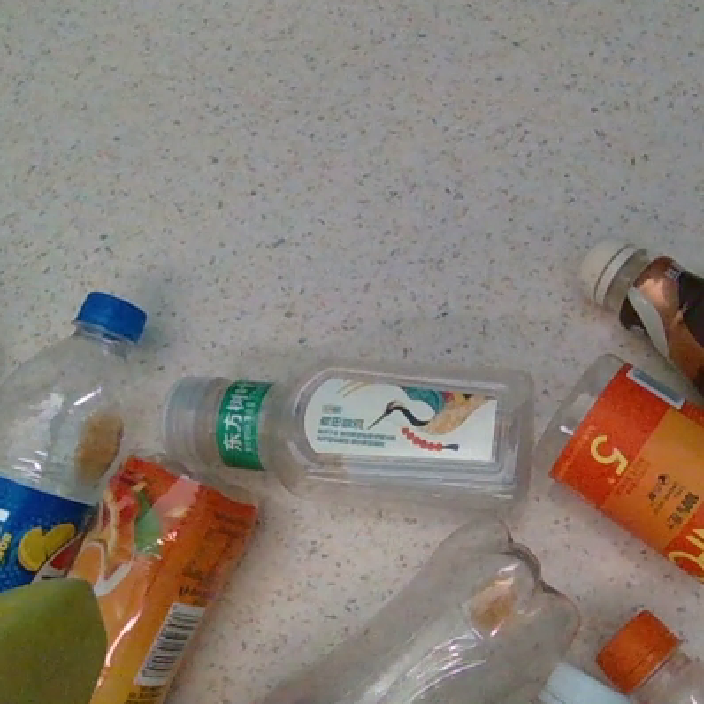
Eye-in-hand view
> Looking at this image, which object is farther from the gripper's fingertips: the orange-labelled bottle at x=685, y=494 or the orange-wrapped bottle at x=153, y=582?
The orange-wrapped bottle
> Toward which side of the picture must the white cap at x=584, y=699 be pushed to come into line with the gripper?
Left
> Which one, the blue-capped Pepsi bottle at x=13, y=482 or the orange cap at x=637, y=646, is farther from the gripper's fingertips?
The blue-capped Pepsi bottle
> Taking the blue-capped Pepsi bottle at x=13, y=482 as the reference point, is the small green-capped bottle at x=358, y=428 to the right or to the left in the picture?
Right
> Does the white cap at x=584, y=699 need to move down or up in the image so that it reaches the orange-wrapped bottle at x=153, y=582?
Up
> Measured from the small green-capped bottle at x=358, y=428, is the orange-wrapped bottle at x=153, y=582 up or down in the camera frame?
Down
